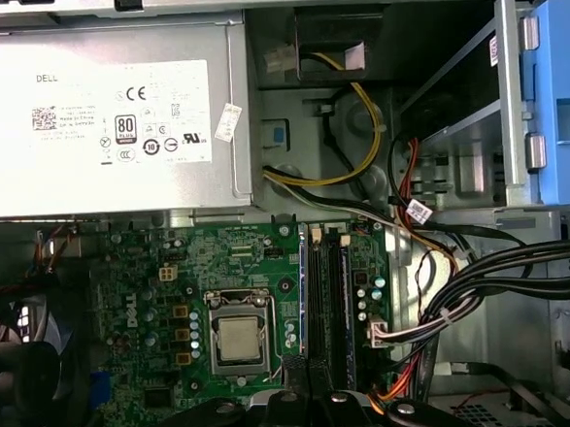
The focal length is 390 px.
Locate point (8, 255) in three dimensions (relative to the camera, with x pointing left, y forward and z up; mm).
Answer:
(155, 212, -24)

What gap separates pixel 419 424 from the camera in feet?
0.30

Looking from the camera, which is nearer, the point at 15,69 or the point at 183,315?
the point at 15,69

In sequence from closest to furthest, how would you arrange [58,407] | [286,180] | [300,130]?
1. [58,407]
2. [286,180]
3. [300,130]

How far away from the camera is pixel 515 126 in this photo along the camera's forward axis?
6.08 inches

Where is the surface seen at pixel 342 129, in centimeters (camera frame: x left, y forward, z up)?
(-4.6, 31.3, 6.8)

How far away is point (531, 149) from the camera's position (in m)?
0.16

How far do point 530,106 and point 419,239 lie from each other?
13.9 cm

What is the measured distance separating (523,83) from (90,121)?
0.590ft

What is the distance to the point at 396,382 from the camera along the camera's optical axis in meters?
0.26

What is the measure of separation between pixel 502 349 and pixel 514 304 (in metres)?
0.04

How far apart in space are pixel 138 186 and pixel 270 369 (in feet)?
0.64

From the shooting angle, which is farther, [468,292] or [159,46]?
[468,292]

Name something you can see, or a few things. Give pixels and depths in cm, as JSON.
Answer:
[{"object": "green motherboard", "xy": [157, 264], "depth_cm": 30.0}, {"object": "silver power supply", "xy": [100, 118], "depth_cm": 16.0}, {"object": "CPU socket", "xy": [237, 338], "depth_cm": 29.3}]

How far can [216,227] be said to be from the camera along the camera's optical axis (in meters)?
0.30

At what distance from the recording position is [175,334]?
0.30m

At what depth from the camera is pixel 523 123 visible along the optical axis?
0.521 ft

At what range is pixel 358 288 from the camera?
11.64 inches
